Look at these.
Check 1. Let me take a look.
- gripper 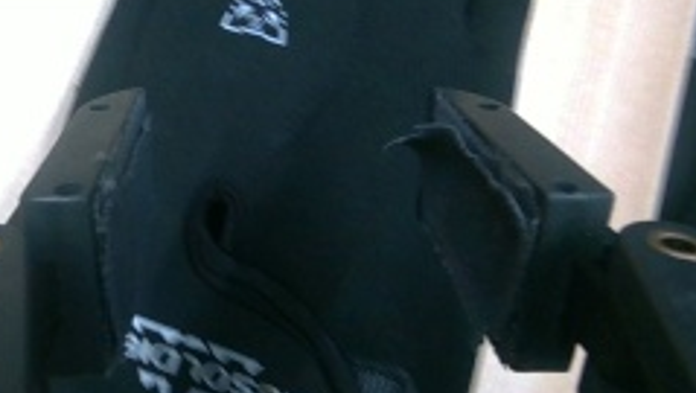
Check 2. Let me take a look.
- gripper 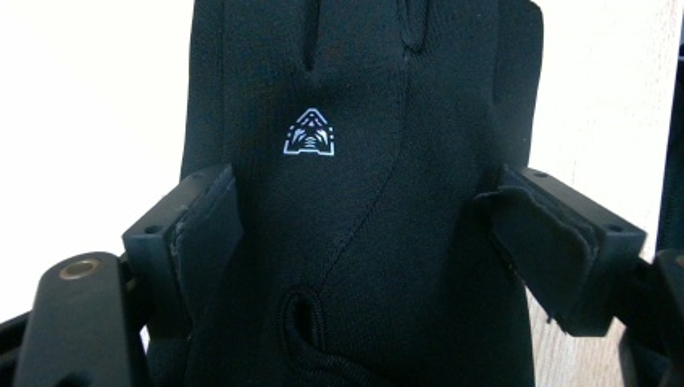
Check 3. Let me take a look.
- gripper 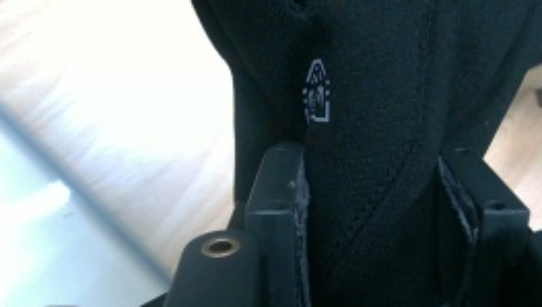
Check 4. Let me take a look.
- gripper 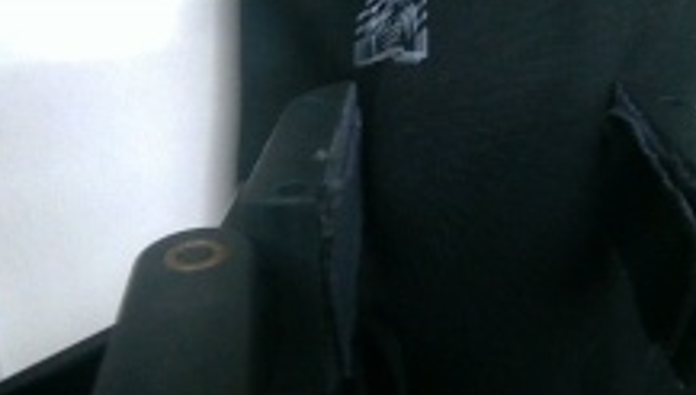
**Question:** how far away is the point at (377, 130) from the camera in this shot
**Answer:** Around 110 millimeters.

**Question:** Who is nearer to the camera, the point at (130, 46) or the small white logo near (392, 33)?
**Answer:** It's the small white logo near (392, 33).

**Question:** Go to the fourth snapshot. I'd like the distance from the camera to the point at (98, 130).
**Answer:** Its depth is about 141 millimeters.

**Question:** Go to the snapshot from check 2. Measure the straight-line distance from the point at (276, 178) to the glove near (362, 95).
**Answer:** approx 33 millimeters

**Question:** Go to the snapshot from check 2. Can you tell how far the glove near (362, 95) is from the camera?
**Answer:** Looks like 97 millimeters.

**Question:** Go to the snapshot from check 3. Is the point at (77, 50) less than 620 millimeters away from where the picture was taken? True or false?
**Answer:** True.

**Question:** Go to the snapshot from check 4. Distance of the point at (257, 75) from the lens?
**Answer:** It's roughly 130 millimeters from the lens.

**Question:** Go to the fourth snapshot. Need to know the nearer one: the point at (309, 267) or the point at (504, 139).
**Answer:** Closer: the point at (309, 267)

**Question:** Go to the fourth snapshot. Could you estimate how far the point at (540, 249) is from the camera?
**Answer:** 106 millimeters.

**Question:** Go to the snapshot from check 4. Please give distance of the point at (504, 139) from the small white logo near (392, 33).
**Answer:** About 25 millimeters apart.

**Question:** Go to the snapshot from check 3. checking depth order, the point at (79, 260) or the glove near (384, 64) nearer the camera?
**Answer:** The glove near (384, 64) is nearer.

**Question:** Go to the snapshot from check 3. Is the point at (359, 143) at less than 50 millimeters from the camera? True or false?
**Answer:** False.

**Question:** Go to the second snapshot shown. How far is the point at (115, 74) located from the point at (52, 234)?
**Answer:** roughly 53 millimeters

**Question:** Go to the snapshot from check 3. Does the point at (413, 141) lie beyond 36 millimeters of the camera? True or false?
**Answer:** True.

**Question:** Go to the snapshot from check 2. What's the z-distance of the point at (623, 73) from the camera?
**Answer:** Close to 126 millimeters.

